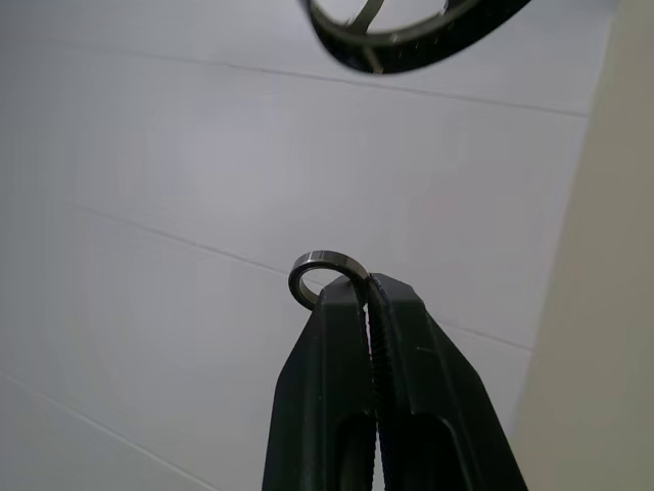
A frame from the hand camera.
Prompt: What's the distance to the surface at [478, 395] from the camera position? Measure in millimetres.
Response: 64

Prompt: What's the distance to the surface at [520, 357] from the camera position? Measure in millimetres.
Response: 610

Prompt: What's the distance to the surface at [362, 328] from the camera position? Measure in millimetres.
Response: 74

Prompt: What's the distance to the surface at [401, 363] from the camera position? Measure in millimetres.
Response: 67

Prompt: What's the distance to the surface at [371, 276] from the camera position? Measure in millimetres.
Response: 97

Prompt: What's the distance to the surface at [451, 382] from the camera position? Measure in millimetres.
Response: 65

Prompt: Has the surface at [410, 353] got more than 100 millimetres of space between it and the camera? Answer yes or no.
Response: no

